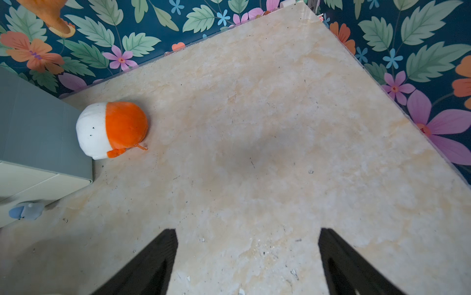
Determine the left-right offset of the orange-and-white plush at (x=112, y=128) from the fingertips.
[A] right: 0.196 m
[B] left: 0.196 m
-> B
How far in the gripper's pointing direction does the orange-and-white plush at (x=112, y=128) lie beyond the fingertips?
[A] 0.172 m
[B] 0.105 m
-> A
